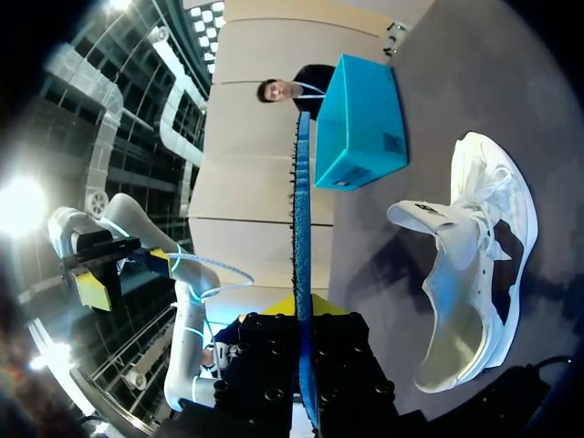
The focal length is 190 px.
which nearer pixel (382,163) vs pixel (265,241): Pixel (382,163)
pixel (193,219) depth value: 5.1 feet
pixel (417,164) vs pixel (230,181) farther: Pixel (230,181)
pixel (230,181) distance from pixel (200,100): 18.8 feet
camera depth of pixel (280,240): 5.7 feet
